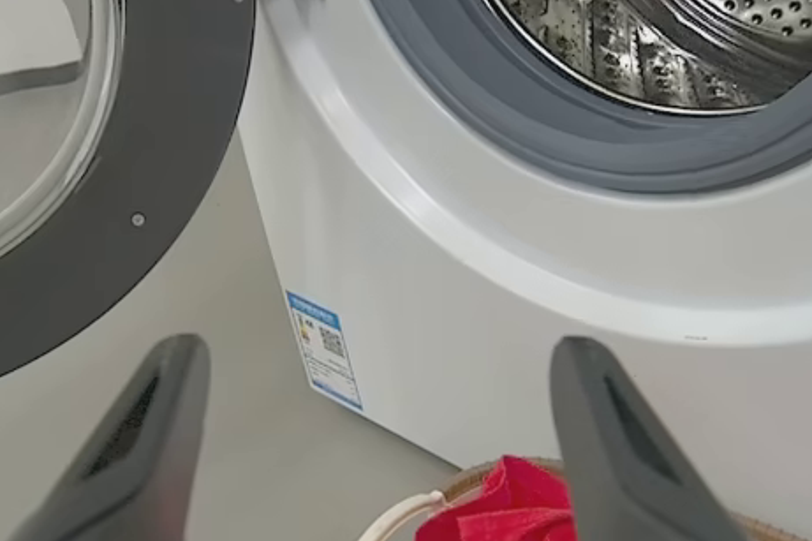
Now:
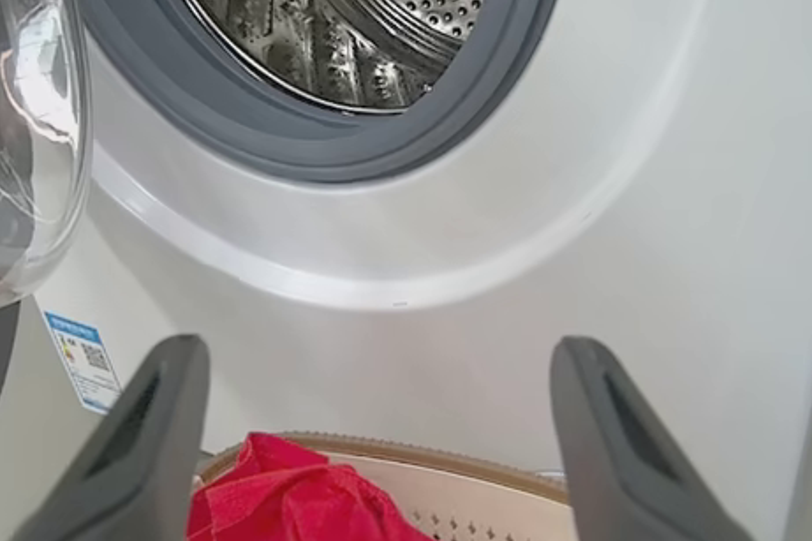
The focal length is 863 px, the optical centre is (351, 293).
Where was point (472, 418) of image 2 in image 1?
[764, 476]
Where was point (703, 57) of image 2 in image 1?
out of view
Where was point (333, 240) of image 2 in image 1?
[621, 255]
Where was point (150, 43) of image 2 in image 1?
[436, 23]
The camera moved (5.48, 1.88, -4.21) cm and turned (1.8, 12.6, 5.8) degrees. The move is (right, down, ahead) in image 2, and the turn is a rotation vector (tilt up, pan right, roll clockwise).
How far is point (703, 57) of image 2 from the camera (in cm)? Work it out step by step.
Match in image 1: out of view, so can't triangulate
Depth by eye ≈ 37.6 cm
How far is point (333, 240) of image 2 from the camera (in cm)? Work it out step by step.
Match in image 1: (621, 255)
Lens distortion: small
Corrected for the turn = (621, 255) rotated by (-1.8, -12.6, -5.8) degrees = (420, 267)
Shift in x = 420 - 333 = 87 px
Pixels from centre = 420 - 351 = 69 px
Depth = (focal length × move right - pixels from centre × move ahead) / shift = (863 × 5.48 - 69 × (-4.21)) / 87 = (4729.24 - (-290.49)) / 87 = 5019.73 / 87 = 57.7 cm
